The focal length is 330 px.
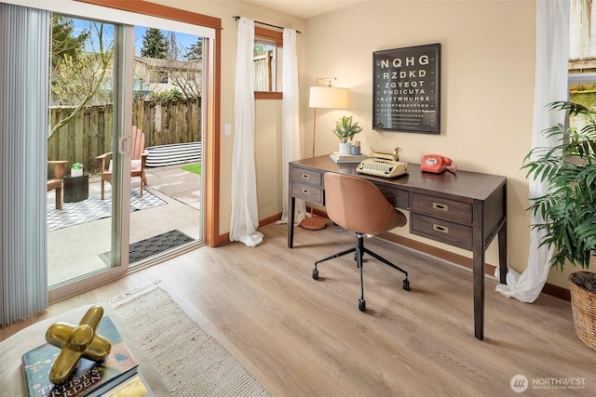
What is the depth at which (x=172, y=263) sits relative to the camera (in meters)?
2.92

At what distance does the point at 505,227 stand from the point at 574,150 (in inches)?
31.4

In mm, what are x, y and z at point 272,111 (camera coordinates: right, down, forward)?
(-293, -1000, 3744)

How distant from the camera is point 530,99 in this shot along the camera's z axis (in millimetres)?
2379

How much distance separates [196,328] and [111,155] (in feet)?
4.88

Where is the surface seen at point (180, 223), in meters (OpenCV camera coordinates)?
(-1.39, 0.30, 3.87)

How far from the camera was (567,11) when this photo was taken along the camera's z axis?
211 centimetres

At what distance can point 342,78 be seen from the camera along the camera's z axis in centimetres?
361

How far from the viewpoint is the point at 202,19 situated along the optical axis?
284 centimetres

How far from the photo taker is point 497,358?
71.8 inches

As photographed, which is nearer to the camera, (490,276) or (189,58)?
(490,276)

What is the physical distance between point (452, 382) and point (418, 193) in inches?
43.8

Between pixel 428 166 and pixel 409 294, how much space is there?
3.36 ft

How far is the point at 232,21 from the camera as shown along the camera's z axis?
312 centimetres

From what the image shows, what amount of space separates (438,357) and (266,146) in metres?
2.69

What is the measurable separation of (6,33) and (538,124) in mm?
3367

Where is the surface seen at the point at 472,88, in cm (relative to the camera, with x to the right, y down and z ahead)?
(142, -89, 266)

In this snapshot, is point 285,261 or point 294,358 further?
point 285,261

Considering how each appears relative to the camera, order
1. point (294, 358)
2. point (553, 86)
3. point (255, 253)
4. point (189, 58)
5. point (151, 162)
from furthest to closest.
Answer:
point (151, 162) → point (189, 58) → point (255, 253) → point (553, 86) → point (294, 358)

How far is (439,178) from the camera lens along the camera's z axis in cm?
248

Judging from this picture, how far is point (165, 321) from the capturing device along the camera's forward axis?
2.12 m

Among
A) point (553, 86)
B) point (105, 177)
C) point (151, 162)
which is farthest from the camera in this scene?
point (151, 162)

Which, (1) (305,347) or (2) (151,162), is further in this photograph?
(2) (151,162)
